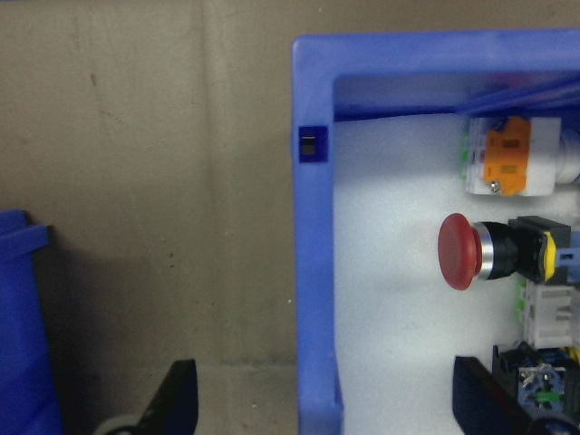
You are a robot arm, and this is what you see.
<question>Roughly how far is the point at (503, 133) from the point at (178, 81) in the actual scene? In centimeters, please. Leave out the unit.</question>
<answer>18</answer>
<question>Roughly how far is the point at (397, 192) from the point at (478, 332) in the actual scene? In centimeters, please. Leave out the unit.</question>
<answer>9</answer>
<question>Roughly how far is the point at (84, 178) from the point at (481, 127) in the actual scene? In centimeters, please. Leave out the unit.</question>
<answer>22</answer>
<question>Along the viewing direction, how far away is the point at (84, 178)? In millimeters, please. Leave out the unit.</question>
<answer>255</answer>
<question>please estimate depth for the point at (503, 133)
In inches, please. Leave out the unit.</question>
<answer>8</answer>
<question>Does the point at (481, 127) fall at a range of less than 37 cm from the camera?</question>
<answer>Yes.</answer>
